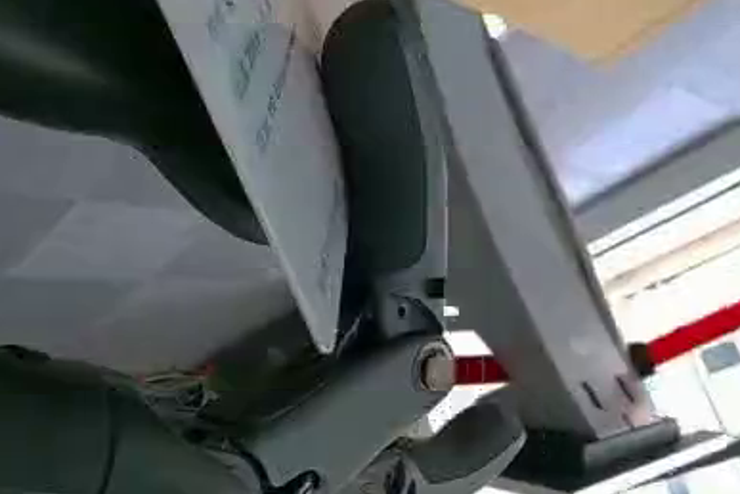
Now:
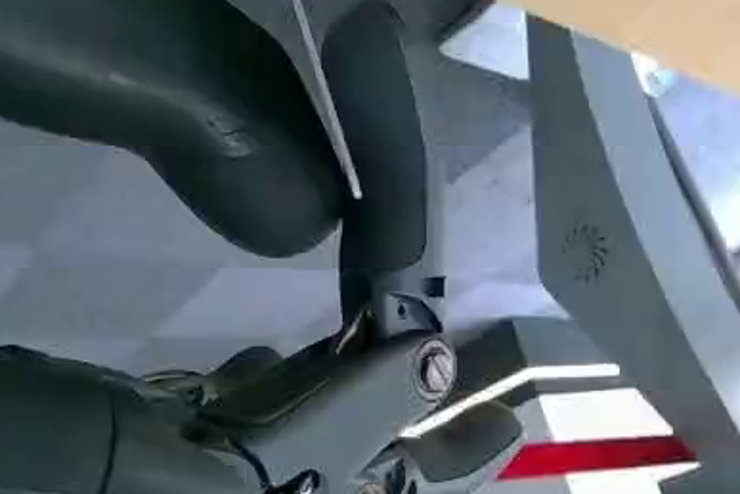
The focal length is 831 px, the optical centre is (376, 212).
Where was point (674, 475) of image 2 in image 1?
[491, 393]
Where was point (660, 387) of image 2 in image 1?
[480, 312]
